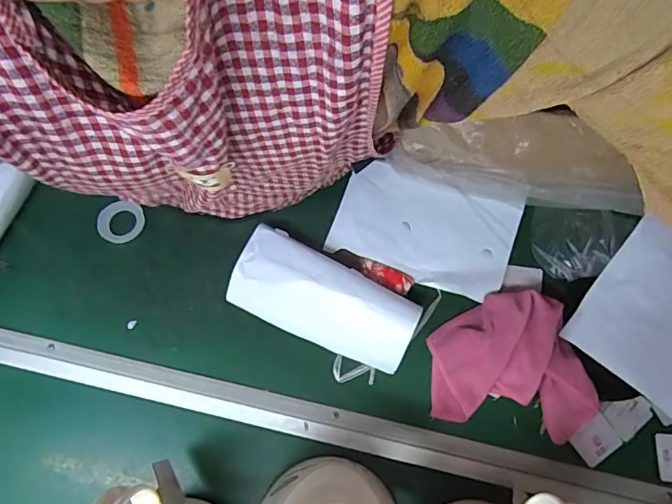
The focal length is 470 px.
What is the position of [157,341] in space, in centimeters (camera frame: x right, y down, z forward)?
(-22.4, 11.2, 58.3)

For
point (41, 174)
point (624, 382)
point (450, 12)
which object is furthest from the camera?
point (624, 382)

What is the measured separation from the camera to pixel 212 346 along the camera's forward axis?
1.897ft

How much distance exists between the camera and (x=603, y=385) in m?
0.539

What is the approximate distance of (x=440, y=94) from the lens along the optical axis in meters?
0.293

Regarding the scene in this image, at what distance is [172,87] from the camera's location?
21.3 cm

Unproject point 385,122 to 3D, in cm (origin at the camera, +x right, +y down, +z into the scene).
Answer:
(3.5, -9.0, 32.4)

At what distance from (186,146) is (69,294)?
0.450m

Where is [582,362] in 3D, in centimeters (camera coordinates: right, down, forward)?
(28.2, 12.6, 53.3)

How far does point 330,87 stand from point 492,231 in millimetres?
393

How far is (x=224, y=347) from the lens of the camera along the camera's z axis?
579mm

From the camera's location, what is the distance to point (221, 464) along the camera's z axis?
0.553m

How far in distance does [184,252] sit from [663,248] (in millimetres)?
591

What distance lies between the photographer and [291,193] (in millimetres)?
456

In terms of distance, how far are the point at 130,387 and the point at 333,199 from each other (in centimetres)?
34.5

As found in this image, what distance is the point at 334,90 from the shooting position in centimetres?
27.3

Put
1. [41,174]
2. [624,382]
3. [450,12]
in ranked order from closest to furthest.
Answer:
[450,12] → [41,174] → [624,382]

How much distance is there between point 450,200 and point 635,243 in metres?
0.222

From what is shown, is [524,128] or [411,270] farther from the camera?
[411,270]

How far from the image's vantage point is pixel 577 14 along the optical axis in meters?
0.179

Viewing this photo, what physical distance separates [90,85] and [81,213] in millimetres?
446

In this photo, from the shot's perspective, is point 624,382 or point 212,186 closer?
point 212,186
